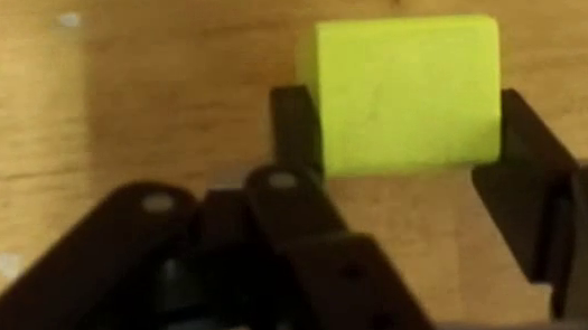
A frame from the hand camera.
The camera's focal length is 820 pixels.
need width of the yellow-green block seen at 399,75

Roughly 3.5 cm.

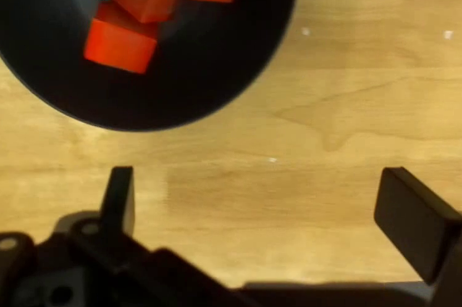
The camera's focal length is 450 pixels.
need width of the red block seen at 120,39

Roughly 4.1 cm.

